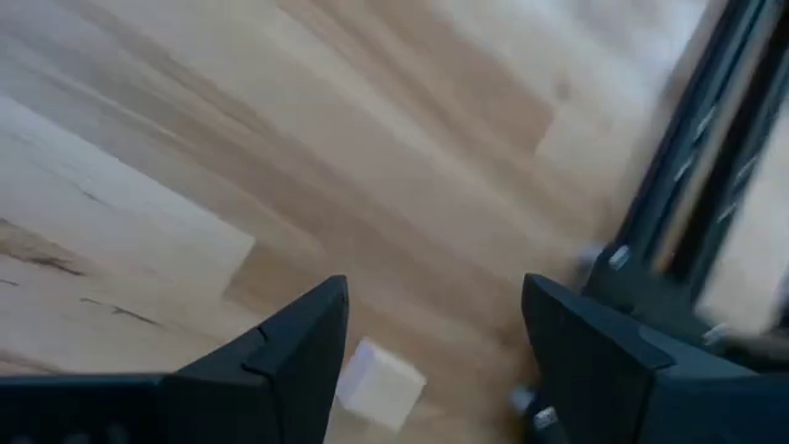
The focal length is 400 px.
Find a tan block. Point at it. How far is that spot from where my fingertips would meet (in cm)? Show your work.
Where the fingertips would meet: at (441, 290), depth ≈ 10.9 cm
Tan block: at (379, 382), depth ≈ 23.7 cm
Ahead = object depth − fingertip depth = 23.7 − 10.9 = 12.8 cm
Right of the fingertips ≈ -2.4 cm
Down from the fingertips ≈ 7.6 cm
Straight-line distance = √(ahead² + right² + down²) = √(12.8² + (-2.4)² + 7.6²) = 15.1 cm
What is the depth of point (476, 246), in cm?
25.8
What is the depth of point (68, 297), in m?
0.18
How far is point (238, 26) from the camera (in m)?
0.20
